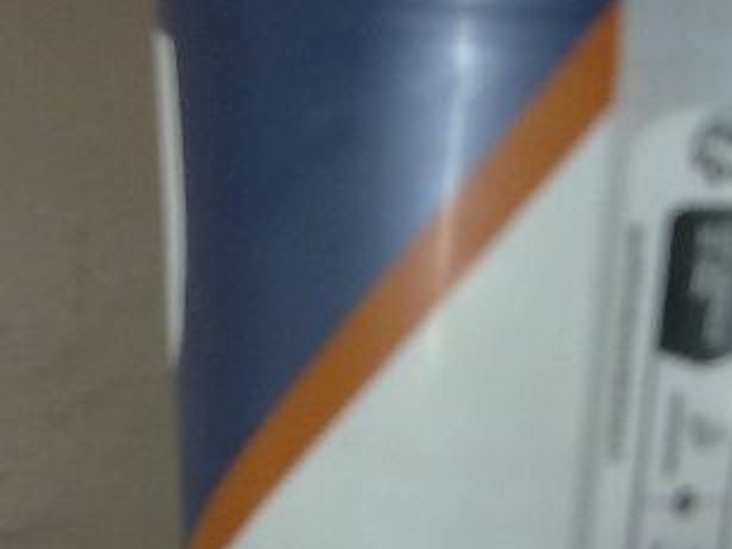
The spot at pixel (666, 82) is at a depth of 7 cm.
The camera is separated from the spot at pixel (368, 304) by 8 cm.
From where the picture was taken, the spot at pixel (649, 22) is about 7 cm away.
Relative to the camera, the spot at pixel (416, 270) sits at a depth of 8 cm.
The spot at pixel (683, 46) sits 7 cm from the camera.
